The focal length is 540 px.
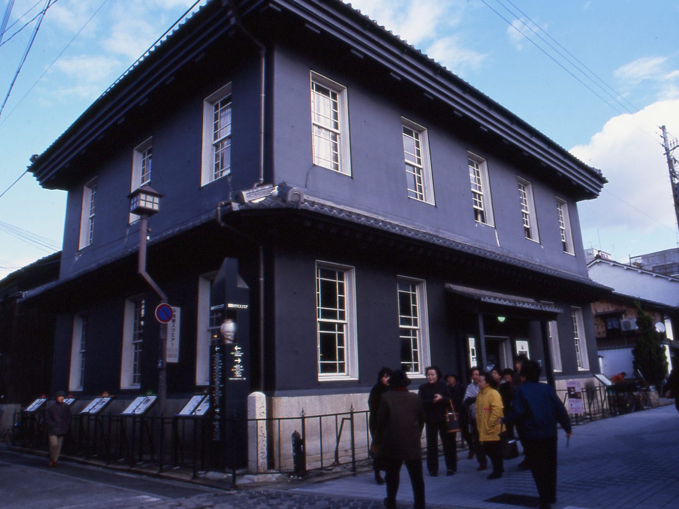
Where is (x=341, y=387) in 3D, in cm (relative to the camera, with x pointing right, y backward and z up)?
(4, -1068, -263)

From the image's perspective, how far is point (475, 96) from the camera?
621 inches

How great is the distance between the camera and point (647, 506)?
5915 mm

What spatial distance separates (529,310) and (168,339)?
931 centimetres

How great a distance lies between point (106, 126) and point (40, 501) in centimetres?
1080

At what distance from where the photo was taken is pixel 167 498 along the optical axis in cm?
766

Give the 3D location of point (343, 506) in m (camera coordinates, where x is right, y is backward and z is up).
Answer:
(0.05, -6.77, -3.18)

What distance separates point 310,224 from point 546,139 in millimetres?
12020

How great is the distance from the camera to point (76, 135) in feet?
55.1

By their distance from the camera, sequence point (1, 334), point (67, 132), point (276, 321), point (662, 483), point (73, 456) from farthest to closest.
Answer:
point (1, 334)
point (67, 132)
point (73, 456)
point (276, 321)
point (662, 483)

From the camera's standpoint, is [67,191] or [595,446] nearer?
[595,446]

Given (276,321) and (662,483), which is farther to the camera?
(276,321)

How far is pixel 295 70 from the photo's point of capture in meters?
11.8

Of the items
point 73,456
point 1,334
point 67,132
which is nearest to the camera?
point 73,456

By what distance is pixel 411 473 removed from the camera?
6.08 m

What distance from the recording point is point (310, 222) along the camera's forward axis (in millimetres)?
9968

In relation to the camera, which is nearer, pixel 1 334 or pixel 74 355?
pixel 74 355

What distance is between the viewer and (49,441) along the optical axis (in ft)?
40.5

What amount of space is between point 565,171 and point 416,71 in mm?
8798

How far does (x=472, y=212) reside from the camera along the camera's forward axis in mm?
15659

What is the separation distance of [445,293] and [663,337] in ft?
58.8

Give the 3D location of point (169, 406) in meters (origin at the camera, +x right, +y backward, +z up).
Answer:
(-3.74, -12.01, -3.35)

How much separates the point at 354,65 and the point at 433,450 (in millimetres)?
8891
